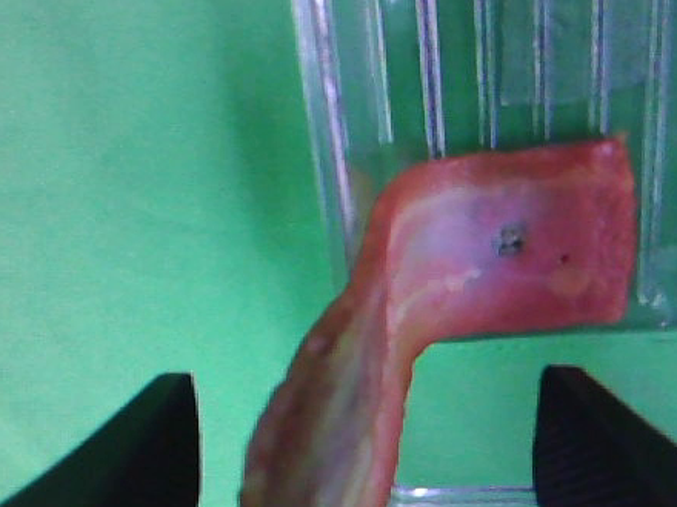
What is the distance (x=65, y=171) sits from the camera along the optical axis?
0.17 meters

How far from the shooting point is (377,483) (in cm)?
12.6

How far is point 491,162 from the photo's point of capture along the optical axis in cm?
15.6

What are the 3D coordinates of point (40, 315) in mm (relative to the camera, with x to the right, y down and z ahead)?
(-72, 15, 189)

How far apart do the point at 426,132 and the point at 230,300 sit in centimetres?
6.2

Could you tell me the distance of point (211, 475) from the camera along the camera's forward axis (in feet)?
0.68

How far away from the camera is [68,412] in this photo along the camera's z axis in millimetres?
201

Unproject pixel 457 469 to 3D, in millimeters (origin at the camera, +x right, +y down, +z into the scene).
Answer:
(31, 55, 197)

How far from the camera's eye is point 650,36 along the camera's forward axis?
0.14 metres

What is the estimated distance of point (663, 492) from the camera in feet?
0.27

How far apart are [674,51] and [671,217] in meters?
0.04

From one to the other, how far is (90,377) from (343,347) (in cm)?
11.0

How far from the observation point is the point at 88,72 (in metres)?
0.16

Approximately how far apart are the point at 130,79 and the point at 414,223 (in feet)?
0.22

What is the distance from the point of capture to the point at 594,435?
3.75 inches

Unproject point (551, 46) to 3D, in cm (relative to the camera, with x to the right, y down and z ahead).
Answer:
(4.2, -4.1, 14.7)

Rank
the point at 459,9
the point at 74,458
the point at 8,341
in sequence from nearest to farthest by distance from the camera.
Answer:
the point at 74,458 → the point at 459,9 → the point at 8,341

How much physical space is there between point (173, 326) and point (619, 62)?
117 millimetres

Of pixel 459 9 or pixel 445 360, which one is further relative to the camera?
pixel 445 360

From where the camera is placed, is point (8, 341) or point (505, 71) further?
point (8, 341)

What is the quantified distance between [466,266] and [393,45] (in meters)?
0.05

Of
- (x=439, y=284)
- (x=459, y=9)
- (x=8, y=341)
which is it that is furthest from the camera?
(x=8, y=341)

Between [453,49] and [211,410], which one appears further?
[211,410]
